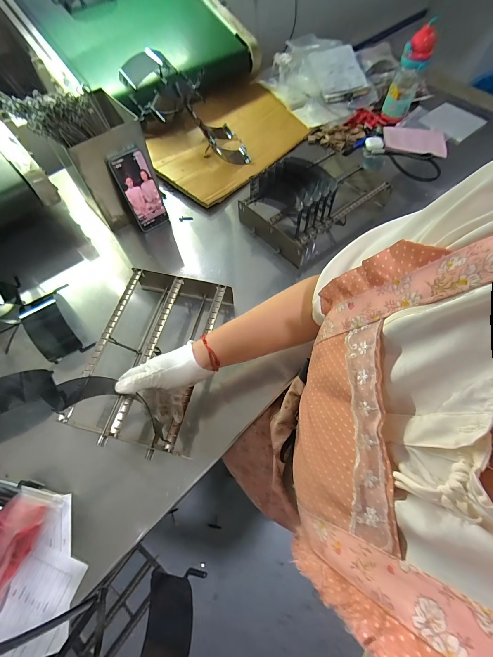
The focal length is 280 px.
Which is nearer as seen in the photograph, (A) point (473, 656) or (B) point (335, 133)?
(A) point (473, 656)

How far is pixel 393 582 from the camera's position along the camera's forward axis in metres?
0.178

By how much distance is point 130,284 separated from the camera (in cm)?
54.4

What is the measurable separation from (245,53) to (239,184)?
503 millimetres

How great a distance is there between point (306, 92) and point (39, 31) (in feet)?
2.508

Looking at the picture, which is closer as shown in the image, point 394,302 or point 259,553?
point 394,302

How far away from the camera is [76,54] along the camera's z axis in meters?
0.822

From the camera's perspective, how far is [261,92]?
37.25 inches

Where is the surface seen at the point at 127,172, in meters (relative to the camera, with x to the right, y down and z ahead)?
(-0.249, -0.326, 0.588)

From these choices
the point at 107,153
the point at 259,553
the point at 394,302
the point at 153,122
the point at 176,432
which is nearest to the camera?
the point at 394,302

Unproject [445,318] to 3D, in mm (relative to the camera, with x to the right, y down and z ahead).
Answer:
(142, -7, 200)

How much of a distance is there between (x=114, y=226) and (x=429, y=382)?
0.716 metres

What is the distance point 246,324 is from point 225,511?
103.1cm

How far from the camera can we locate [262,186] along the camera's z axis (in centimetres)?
61.9

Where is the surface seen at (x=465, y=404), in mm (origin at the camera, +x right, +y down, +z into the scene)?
(139, 48, 178)

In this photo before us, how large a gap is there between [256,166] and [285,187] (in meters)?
0.244

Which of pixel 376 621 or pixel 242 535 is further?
pixel 242 535

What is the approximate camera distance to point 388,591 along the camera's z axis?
17.9cm

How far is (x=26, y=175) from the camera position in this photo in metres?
0.588

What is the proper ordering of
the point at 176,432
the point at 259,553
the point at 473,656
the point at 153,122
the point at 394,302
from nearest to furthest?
the point at 473,656 → the point at 394,302 → the point at 176,432 → the point at 153,122 → the point at 259,553

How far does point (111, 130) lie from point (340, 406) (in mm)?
631

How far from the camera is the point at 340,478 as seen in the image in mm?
230

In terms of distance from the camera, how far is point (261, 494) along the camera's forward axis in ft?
1.663
